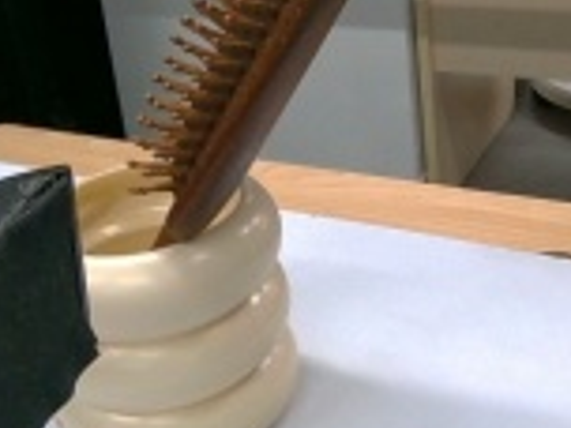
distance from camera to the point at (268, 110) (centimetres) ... 26
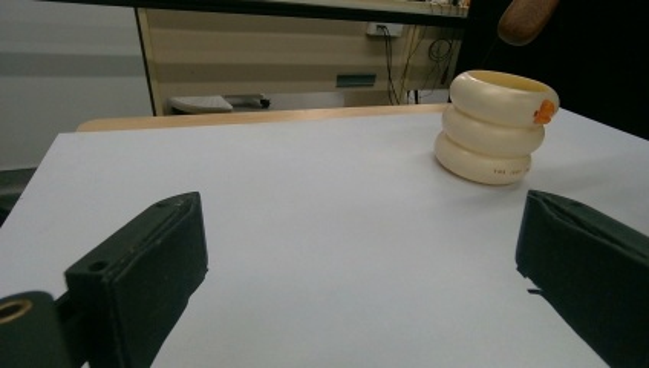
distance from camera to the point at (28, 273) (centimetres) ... 20
